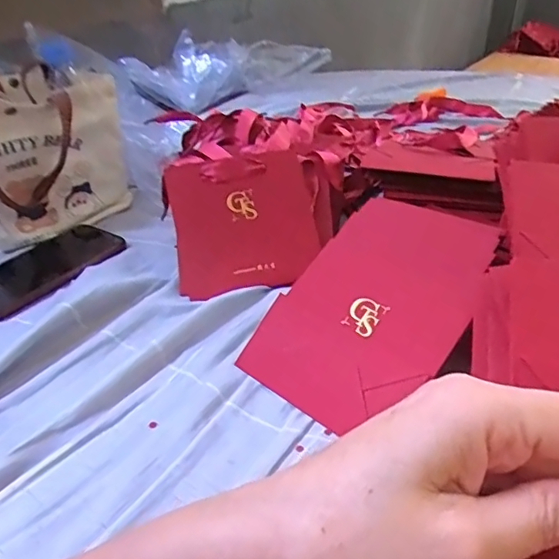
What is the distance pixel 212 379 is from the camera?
1.390 ft

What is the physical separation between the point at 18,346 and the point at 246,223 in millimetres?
235

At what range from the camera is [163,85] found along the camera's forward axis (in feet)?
3.056

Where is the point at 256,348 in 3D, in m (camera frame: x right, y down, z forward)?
(-0.019, 0.056, 0.431)

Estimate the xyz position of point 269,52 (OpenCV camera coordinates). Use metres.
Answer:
(-0.021, -0.502, 1.179)

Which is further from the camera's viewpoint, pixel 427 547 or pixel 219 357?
pixel 219 357

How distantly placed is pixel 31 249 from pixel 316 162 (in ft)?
1.096

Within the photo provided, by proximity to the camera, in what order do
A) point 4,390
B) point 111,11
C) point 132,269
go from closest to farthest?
1. point 4,390
2. point 132,269
3. point 111,11

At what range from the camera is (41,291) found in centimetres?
51.8

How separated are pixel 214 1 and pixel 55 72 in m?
0.639

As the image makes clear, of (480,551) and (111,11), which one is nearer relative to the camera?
(480,551)

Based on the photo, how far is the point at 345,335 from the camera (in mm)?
415

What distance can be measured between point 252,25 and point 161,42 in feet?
1.110

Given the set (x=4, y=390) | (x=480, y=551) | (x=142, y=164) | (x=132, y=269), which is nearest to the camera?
(x=480, y=551)

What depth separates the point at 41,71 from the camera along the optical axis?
0.650 m

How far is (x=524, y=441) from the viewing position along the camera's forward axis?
0.500ft

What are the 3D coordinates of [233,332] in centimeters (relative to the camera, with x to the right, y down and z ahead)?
(-4.0, 4.6, 46.3)

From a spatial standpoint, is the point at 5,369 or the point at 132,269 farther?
the point at 132,269

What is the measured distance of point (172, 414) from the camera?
0.389m

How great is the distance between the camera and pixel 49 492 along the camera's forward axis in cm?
34.1

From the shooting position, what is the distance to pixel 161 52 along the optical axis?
1019mm

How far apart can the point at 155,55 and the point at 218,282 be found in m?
0.686

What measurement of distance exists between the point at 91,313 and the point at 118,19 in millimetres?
700
